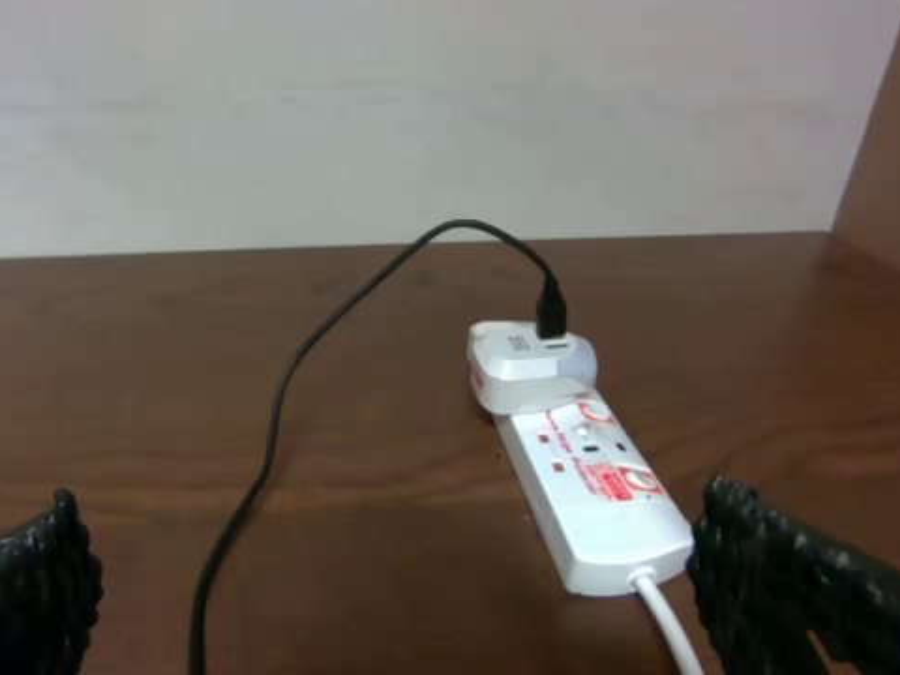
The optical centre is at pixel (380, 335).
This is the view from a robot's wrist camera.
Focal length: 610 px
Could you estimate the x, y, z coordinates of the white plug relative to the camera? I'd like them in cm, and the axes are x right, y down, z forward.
(8.1, 1.5, 33.5)
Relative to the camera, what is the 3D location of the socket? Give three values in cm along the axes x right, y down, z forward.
(10.5, 7.3, 30.2)
